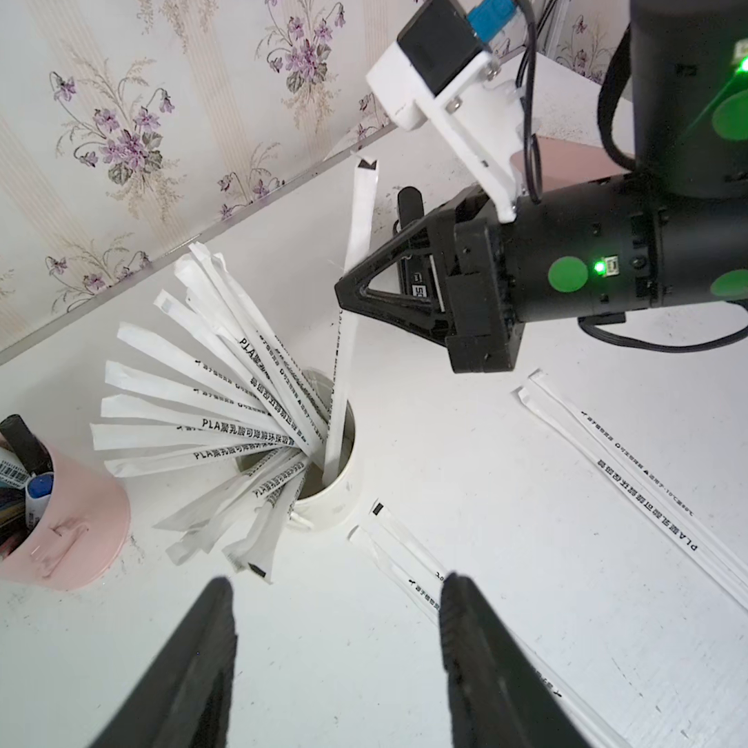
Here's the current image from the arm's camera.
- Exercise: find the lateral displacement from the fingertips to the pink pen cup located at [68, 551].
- Around 8.2 in to the left.
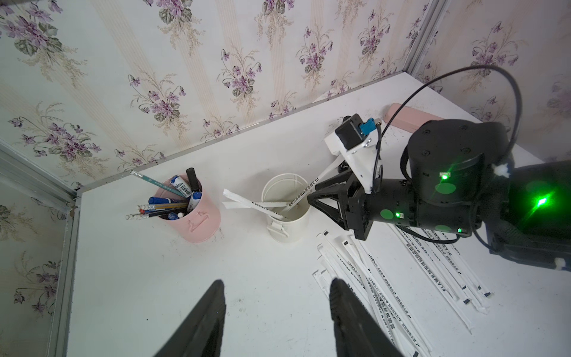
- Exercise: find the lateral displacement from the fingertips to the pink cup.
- Around 6.3 in to the left.
